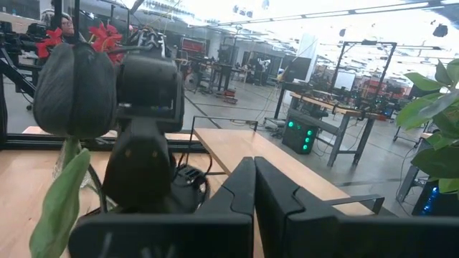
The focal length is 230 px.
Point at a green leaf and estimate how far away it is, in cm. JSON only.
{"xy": [48, 241], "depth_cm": 10.6}
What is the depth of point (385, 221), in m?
0.035
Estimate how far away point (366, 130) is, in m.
3.712
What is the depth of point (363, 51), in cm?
411.9
